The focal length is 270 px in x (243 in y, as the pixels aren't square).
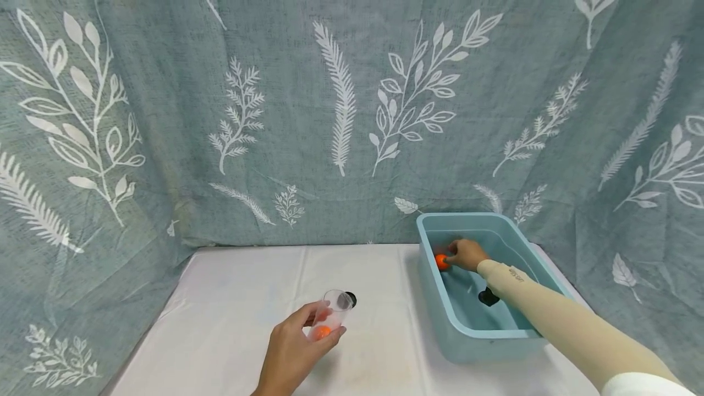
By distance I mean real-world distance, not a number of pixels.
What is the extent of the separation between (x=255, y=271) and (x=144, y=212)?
29.1 cm

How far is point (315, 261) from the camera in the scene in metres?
0.72

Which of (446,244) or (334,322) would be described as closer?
(334,322)

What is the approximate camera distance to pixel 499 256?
669mm

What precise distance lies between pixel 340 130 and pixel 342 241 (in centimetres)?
36.9

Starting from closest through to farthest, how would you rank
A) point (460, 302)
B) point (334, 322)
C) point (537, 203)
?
point (334, 322), point (460, 302), point (537, 203)

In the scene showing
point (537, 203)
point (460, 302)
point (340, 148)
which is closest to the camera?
point (340, 148)

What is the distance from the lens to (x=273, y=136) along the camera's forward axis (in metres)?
0.56

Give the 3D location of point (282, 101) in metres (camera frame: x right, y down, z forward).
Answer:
(-0.154, -0.200, 0.513)

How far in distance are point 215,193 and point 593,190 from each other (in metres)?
0.89

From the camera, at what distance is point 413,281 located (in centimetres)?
69.6

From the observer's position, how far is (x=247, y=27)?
438 mm

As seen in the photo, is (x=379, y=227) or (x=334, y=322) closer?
(x=334, y=322)

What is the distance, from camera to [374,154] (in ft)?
1.97

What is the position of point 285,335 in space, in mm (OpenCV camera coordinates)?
(-111, 216, 383)

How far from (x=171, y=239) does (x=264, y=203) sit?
0.21 m

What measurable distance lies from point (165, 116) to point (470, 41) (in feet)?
1.92

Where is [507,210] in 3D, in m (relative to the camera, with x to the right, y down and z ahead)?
(0.394, 0.041, 0.748)

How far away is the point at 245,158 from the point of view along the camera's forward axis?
1.945 ft

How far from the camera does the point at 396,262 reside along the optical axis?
743 mm

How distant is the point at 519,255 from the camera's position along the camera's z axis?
600mm

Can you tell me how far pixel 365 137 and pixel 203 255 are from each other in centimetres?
55.8

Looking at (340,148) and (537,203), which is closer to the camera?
(340,148)
